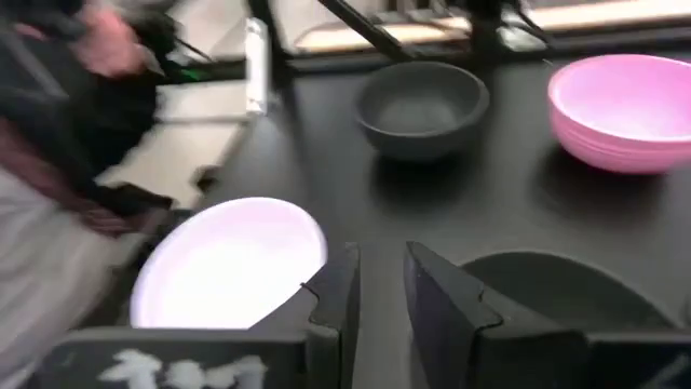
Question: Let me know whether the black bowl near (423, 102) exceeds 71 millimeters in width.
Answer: yes

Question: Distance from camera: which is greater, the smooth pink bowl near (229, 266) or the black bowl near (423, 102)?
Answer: the black bowl

